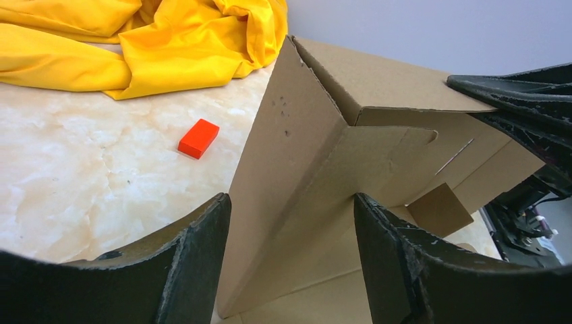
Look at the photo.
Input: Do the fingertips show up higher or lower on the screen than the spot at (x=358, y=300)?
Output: higher
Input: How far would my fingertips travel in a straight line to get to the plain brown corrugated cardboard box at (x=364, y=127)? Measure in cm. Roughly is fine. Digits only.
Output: 6
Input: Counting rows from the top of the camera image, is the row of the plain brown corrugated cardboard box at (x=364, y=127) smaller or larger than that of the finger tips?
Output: smaller
